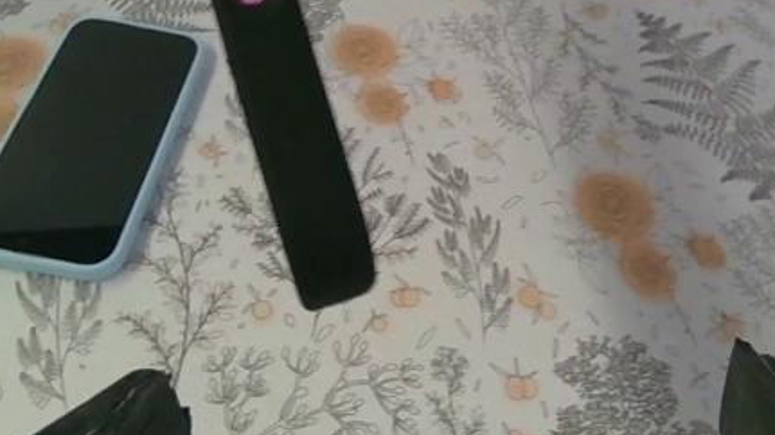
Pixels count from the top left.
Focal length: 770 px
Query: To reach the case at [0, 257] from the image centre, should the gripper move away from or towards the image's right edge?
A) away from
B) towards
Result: A
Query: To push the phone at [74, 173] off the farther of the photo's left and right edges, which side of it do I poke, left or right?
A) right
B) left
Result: B
